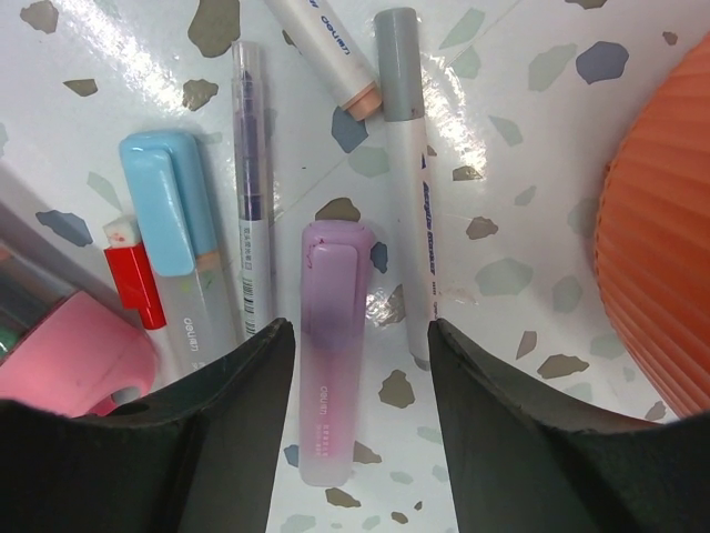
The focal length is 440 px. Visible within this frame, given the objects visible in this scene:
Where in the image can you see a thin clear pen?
(250, 200)

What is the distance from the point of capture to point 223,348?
0.165 m

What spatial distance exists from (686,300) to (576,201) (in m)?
0.068

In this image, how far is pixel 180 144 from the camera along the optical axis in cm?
13.3

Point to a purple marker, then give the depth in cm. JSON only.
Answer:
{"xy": [330, 368], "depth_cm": 16.2}

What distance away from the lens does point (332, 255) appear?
143 millimetres

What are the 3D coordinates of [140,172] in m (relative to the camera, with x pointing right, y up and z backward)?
(-0.068, 0.030, -0.131)

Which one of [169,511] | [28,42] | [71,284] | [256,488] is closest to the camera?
[169,511]

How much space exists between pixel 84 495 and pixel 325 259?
0.104 metres

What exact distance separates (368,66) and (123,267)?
10.5cm

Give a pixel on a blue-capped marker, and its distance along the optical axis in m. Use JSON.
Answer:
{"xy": [172, 222], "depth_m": 0.137}

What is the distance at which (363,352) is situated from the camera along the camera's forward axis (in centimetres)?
17.8

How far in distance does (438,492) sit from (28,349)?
17.9 centimetres

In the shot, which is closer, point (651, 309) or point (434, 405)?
point (651, 309)

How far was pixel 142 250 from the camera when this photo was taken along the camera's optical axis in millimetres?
149

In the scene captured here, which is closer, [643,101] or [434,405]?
[643,101]

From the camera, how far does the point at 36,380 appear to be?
132 mm

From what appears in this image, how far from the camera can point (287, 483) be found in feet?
0.678

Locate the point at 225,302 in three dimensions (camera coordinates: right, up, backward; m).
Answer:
(-0.051, -0.011, -0.161)

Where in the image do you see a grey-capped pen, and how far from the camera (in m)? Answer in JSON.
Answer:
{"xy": [405, 189], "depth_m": 0.142}

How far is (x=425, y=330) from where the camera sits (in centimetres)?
16.7
